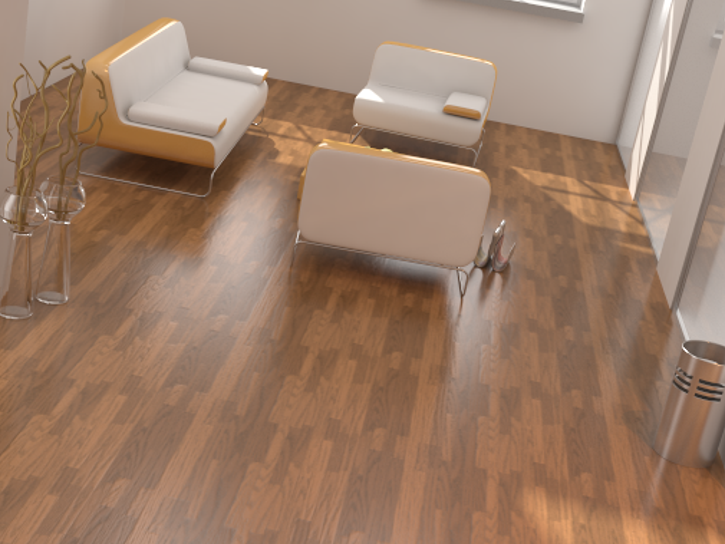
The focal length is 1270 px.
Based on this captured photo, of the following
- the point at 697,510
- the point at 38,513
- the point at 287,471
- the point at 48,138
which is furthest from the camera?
the point at 48,138

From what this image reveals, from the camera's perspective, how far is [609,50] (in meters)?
10.5

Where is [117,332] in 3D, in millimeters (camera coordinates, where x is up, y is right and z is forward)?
(-255, -1038, 5332)

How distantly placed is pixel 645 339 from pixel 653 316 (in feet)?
1.27

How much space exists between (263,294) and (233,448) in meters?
1.58

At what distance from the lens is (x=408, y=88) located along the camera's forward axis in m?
9.51

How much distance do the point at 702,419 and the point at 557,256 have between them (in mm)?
2548

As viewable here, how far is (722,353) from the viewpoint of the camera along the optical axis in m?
5.19

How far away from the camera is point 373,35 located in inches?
421

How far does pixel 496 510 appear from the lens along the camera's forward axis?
4488 mm

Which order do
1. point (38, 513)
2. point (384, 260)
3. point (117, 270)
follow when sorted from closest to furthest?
point (38, 513), point (117, 270), point (384, 260)

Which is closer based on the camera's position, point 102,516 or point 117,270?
point 102,516

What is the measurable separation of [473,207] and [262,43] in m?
4.98

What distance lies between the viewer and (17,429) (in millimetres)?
4389

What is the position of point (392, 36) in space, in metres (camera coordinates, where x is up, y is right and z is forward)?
(1.95, 0.25, 10.69)

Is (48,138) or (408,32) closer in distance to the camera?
(48,138)

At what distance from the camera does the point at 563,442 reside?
201 inches

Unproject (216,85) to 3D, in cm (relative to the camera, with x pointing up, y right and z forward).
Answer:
(125, -98, 852)

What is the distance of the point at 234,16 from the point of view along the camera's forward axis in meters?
10.8

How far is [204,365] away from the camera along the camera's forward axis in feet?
17.0

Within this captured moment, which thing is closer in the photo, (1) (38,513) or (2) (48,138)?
(1) (38,513)

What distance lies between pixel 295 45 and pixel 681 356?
21.0 feet

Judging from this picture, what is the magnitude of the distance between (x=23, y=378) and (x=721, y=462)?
110 inches
